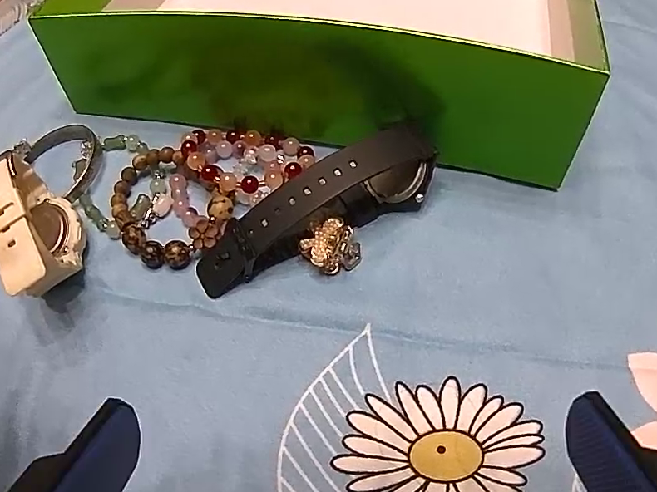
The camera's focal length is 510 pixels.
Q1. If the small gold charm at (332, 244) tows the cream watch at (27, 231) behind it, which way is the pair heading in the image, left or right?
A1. right

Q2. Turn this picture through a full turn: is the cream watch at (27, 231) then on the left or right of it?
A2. left

